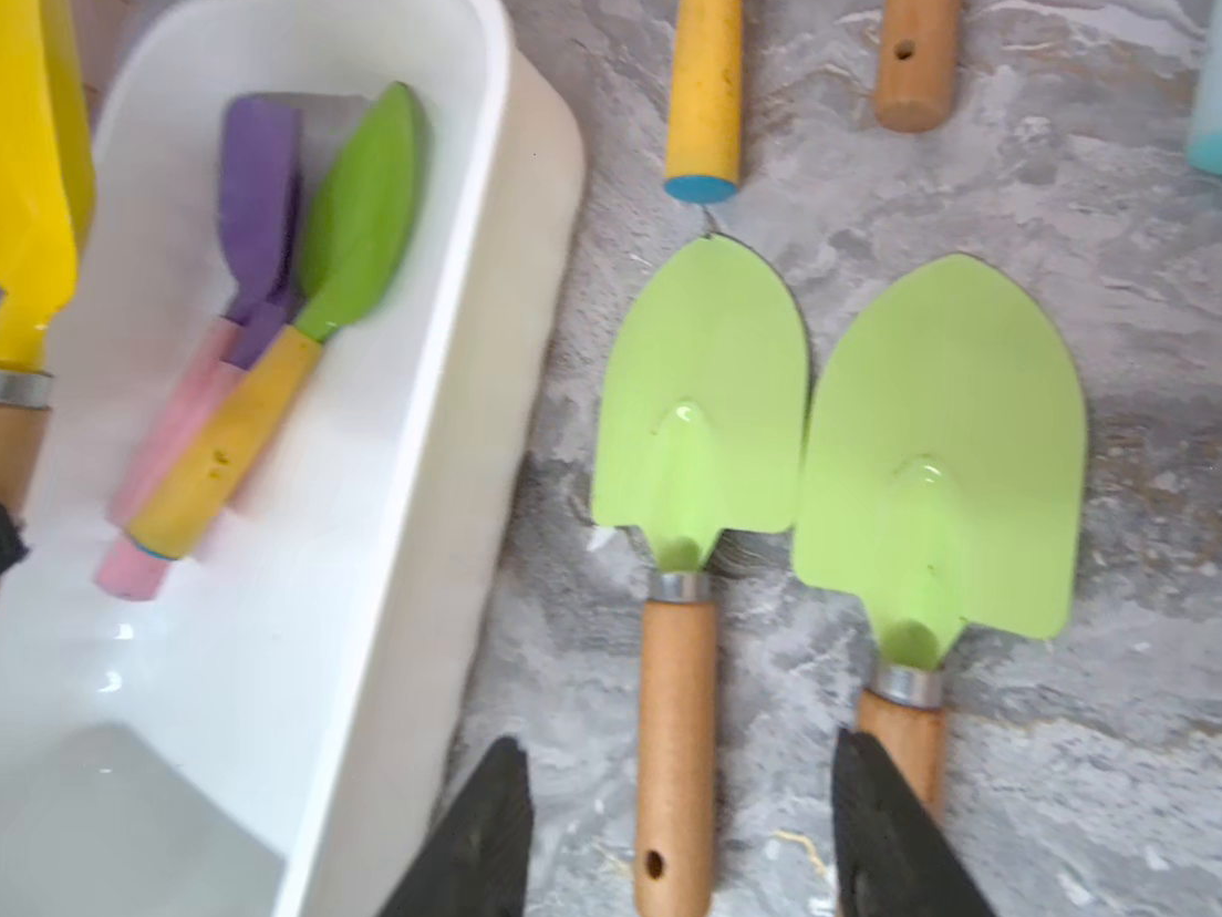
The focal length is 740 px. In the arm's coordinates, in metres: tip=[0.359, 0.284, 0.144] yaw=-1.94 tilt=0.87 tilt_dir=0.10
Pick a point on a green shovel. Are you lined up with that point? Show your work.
Green shovel: pixel (943, 483)
Where the gripper would land, going straight down: (895, 690)
Offset right in the image ≈ 0.015 m
Offset up in the image ≈ 0.048 m
Image right, in the arm's axes = (cos(yaw), sin(yaw)) = (cos(-1.94), sin(-1.94)) = (-0.361, -0.933)
Image up, in the arm's axes = (-sin(yaw), cos(yaw)) = (0.933, -0.361)
Move = offset right × image right + offset up × image up = 0.015 × (-0.361, -0.933) + 0.048 × (0.933, -0.361) = (0.039, -0.031) m
Target = tip + move = (0.359, 0.284) + (0.039, -0.031) = (0.398, 0.253) m
Distance to move = √(0.039² + (-0.031)²) = 0.050 m
Lined up (within 0.02 m)? 0.050 ≥ 0.02, so no
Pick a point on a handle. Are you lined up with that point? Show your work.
Handle: pixel (706, 30)
Where the gripper would land, going straight down: (895, 690)
Offset right in the image ≈ -0.045 m
Offset up in the image ≈ 0.189 m
Image right, in the arm's axes = (cos(yaw), sin(yaw)) = (cos(-1.94), sin(-1.94)) = (-0.361, -0.933)
Image up, in the arm's axes = (-sin(yaw), cos(yaw)) = (0.933, -0.361)
Move = offset right × image right + offset up × image up = -0.045 × (-0.361, -0.933) + 0.189 × (0.933, -0.361) = (0.193, -0.026) m
Target = tip + move = (0.359, 0.284) + (0.193, -0.026) = (0.552, 0.258) m
Distance to move = √(0.193² + (-0.026)²) = 0.195 m
Lined up (within 0.02 m)? 0.195 ≥ 0.02, so no
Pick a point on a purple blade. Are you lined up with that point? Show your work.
Purple blade: pixel (257, 183)
Where the gripper would land, going straight down: (895, 690)
Offset right in the image ≈ -0.271 m
Offset up in the image ≈ 0.189 m
Image right, in the arm's axes = (cos(yaw), sin(yaw)) = (cos(-1.94), sin(-1.94)) = (-0.361, -0.933)
Image up, in the arm's axes = (-sin(yaw), cos(yaw)) = (0.933, -0.361)
Move = offset right × image right + offset up × image up = -0.271 × (-0.361, -0.933) + 0.189 × (0.933, -0.361) = (0.274, 0.185) m
Target = tip + move = (0.359, 0.284) + (0.274, 0.185) = (0.633, 0.469) m
Distance to move = √(0.274² + 0.185²) = 0.331 m
Lined up (within 0.02 m)? 0.331 ≥ 0.02, so no
